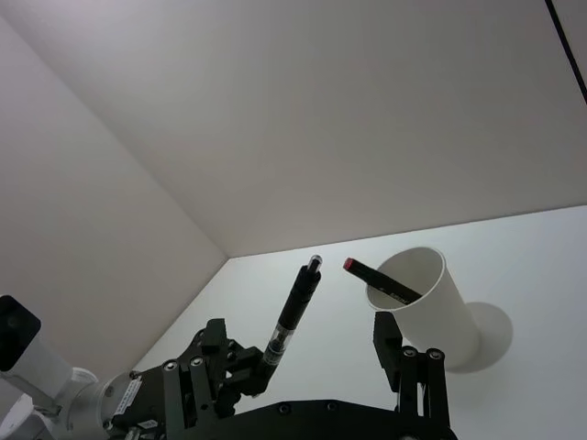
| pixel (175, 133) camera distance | 79.9 cm. |
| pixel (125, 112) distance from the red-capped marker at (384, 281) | 75.1 cm. |
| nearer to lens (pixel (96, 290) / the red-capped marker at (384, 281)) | The red-capped marker at (384, 281). |
